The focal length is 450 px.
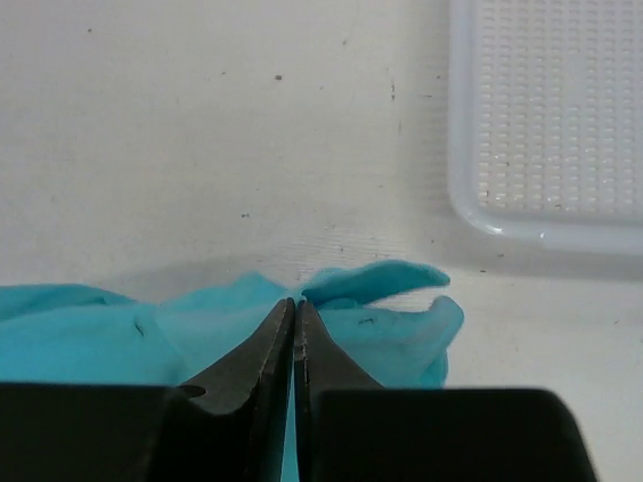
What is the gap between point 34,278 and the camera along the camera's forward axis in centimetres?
42.6

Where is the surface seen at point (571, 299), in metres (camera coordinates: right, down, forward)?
(0.220, 0.051, 0.392)

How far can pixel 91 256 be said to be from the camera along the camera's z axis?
16.78 inches

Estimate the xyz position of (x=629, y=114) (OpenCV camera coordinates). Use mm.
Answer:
(282, -116, 414)

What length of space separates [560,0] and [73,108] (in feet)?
1.611

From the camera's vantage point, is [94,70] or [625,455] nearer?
[625,455]

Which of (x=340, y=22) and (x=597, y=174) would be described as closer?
(x=597, y=174)

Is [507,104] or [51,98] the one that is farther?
[51,98]

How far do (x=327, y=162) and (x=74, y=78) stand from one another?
10.96 inches

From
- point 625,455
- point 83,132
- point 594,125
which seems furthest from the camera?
point 83,132

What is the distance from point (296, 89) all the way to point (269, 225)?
13.7 cm

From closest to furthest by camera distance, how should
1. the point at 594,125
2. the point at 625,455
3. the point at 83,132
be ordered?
the point at 625,455
the point at 594,125
the point at 83,132

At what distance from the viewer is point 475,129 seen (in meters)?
0.422

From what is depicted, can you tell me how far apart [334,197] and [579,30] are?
0.924 feet

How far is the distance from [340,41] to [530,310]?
0.311m

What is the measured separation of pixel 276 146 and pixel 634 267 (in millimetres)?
341

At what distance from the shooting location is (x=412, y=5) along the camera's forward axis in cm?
44.9

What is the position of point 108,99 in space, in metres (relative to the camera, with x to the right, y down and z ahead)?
(-0.216, -0.143, 0.452)

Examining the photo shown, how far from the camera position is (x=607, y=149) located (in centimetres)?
41.0

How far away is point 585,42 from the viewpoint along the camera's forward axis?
42.9 cm

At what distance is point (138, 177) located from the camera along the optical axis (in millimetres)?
437

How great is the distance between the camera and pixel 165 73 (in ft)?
1.487

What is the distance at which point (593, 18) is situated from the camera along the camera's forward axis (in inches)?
17.00
